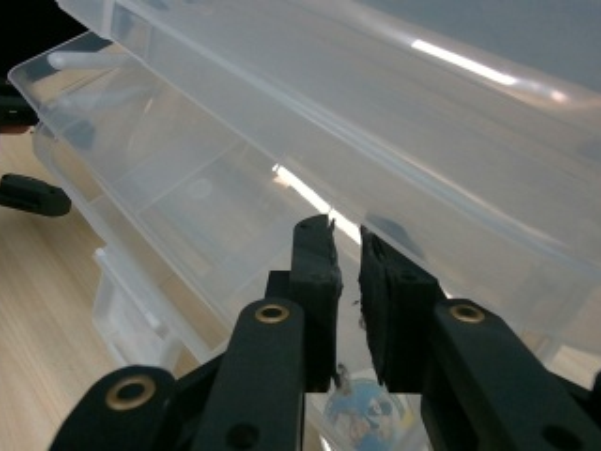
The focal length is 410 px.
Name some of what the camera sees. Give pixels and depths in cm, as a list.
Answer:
- small colourful sticker (363,404): 18.5 cm

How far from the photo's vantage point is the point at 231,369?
62mm

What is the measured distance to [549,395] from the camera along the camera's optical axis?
0.185 feet

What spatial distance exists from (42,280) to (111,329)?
0.428ft

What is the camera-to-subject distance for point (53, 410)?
0.265 meters

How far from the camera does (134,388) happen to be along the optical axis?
0.205 ft

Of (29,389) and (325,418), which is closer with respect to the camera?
(325,418)

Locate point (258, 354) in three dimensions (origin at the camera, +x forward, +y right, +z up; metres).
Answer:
(0.066, -0.007, -0.021)

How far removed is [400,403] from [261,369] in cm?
14.4

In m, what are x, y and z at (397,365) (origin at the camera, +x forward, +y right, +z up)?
(0.085, 0.020, -0.029)

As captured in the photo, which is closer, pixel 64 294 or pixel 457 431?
pixel 457 431

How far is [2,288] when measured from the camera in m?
0.323

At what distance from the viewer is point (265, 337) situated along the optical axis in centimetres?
7.0

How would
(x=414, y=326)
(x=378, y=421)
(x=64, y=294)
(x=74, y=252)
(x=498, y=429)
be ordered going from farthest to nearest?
1. (x=74, y=252)
2. (x=64, y=294)
3. (x=378, y=421)
4. (x=414, y=326)
5. (x=498, y=429)

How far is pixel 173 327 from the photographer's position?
18.4cm

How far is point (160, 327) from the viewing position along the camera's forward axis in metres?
0.186

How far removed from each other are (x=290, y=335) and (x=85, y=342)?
0.273m

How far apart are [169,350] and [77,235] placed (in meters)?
0.207
